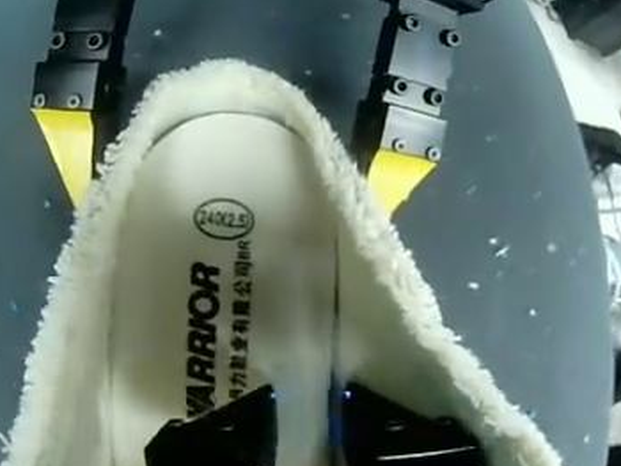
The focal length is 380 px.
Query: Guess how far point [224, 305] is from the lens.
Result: 10.4 centimeters
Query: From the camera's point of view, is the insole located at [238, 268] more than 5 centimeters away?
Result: yes
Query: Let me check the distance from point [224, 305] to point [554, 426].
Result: 19.5 centimeters
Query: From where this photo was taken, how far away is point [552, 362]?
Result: 16.5 centimeters
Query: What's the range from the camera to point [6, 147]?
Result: 11.2 centimeters
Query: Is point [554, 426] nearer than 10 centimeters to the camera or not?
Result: no
